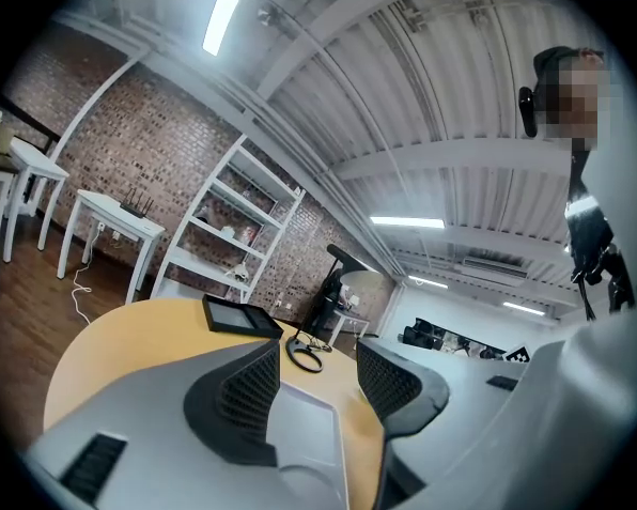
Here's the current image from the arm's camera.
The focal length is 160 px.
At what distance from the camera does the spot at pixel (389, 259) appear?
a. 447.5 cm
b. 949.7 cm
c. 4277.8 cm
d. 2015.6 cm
a.
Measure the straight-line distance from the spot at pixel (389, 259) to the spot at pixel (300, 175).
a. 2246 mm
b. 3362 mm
b.
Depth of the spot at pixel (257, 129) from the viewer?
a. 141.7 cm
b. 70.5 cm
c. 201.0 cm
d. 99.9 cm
c.
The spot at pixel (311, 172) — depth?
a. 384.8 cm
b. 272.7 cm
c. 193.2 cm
b.
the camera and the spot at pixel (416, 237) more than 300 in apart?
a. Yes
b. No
b.
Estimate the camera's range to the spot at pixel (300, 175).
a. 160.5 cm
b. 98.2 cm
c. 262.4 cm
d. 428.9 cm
c.
